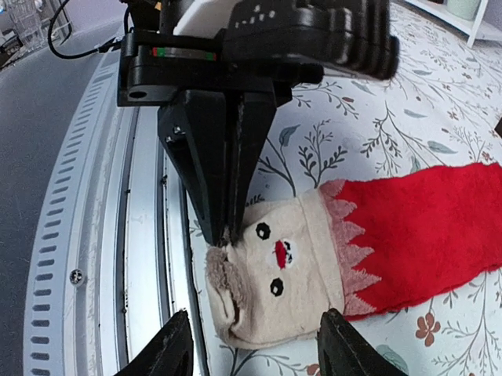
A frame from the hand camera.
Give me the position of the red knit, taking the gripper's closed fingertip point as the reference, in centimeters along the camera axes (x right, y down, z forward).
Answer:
10.7, -3.1, 4.3
